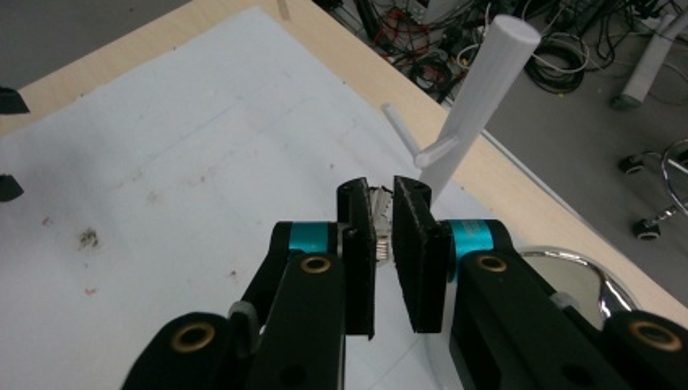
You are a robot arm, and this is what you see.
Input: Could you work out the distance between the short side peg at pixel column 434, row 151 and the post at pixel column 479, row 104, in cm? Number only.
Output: 3.0
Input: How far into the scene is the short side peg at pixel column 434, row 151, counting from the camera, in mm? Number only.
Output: 178
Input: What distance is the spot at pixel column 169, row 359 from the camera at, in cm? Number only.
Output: 4.9
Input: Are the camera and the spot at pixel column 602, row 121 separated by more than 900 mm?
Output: yes
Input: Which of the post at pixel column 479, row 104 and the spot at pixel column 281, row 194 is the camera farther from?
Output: spot at pixel column 281, row 194
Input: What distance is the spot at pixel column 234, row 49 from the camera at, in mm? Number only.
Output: 475
